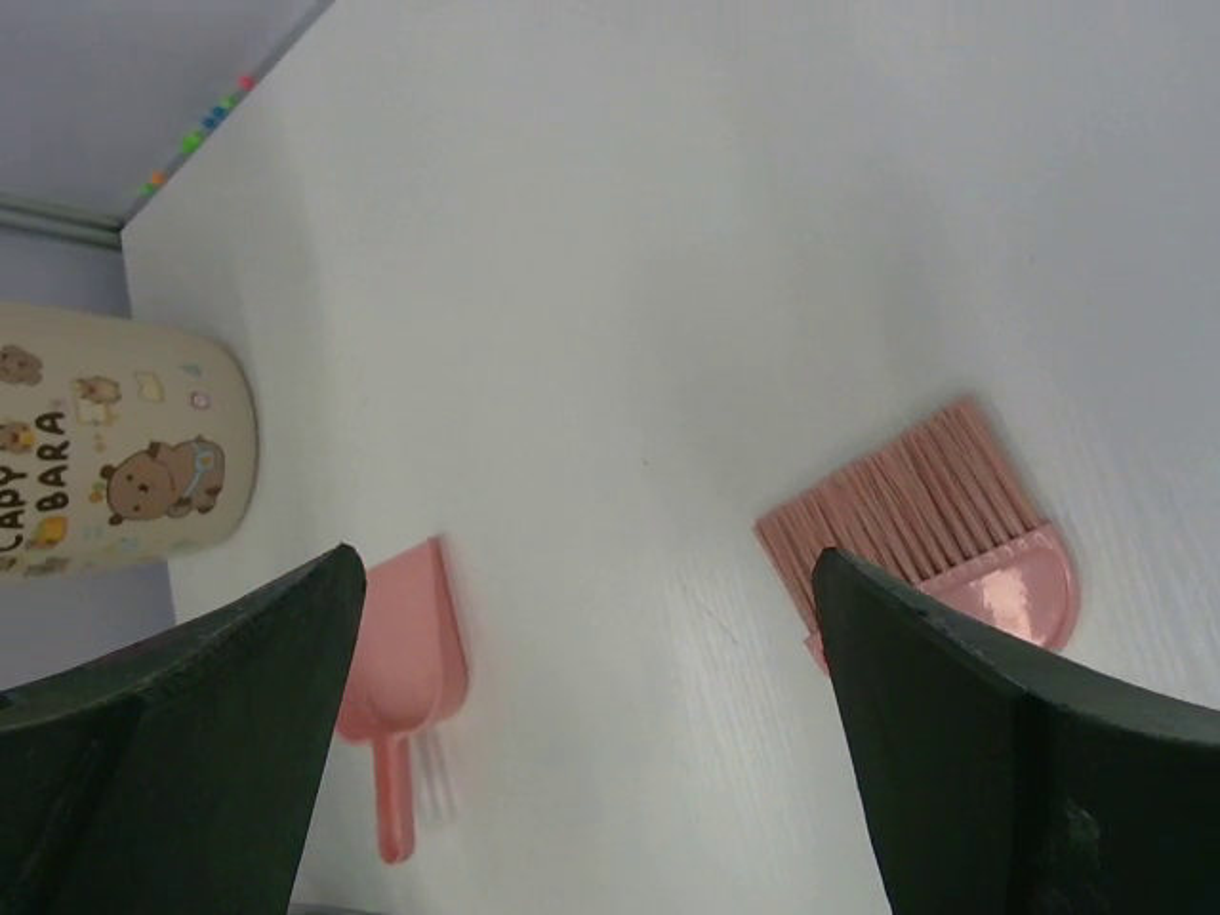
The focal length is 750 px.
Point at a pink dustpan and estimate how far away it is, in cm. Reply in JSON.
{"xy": [408, 666], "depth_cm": 54.5}
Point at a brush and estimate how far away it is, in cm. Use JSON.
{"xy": [935, 506], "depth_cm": 33.0}
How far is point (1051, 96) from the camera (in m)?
0.30
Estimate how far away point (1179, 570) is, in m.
0.28
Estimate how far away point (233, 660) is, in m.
0.09
